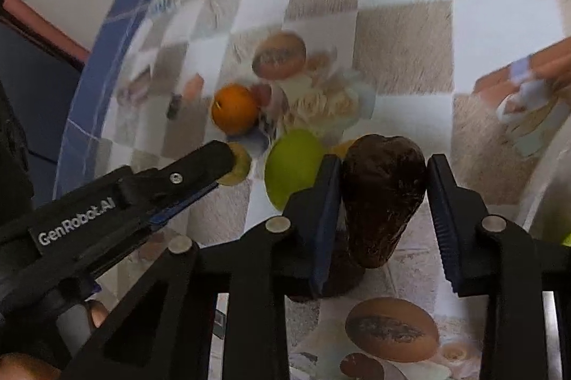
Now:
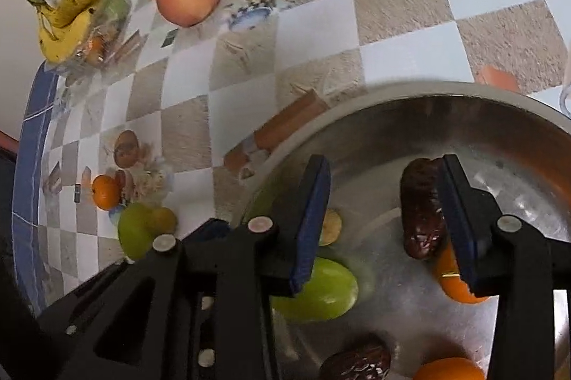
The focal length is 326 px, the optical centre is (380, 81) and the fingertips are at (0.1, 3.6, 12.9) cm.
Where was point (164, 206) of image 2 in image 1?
[347, 139]
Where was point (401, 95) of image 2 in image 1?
out of view
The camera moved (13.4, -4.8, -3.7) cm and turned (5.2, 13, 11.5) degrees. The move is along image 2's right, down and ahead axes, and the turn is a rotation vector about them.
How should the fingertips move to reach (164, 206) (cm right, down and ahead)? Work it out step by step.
Match in image 1: (347, 139)
Lens distortion: too large to triangulate
Depth by eye ~ 21.0 cm
Right of the camera ~ -17.9 cm
Down from the camera ~ 10.4 cm
Offset = (right, down, depth) - fingertips = (-17.9, 10.4, 21.0) - (0.1, 3.6, 12.9) = (-18.0, 6.8, 8.1) cm
Would the fingertips close on that exact spot? no
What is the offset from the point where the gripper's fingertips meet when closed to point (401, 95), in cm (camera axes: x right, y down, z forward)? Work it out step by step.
Match in image 1: out of view, so can't triangulate
Depth by eye ~ 17.7 cm
Right of the camera = (x - centre x) * depth / focal length = (401 - 380) * 17.7 / 326 = 1.1 cm
Down from the camera = (y - centre y) * depth / focal length = (95 - 81) * 17.7 / 326 = 0.8 cm
Offset = (right, down, depth) - fingertips = (1.1, 0.8, 17.7) - (0.1, 3.6, 12.9) = (1.0, -2.8, 4.8) cm
Would the fingertips close on that exact spot? no
